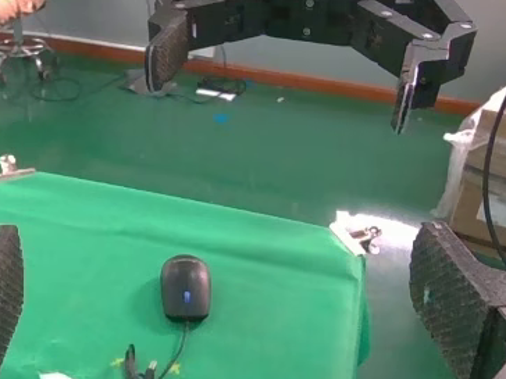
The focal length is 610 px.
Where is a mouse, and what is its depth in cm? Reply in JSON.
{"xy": [185, 288], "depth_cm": 70.2}
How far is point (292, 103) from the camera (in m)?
3.33
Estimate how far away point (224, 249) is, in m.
0.82
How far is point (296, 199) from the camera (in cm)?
252.1
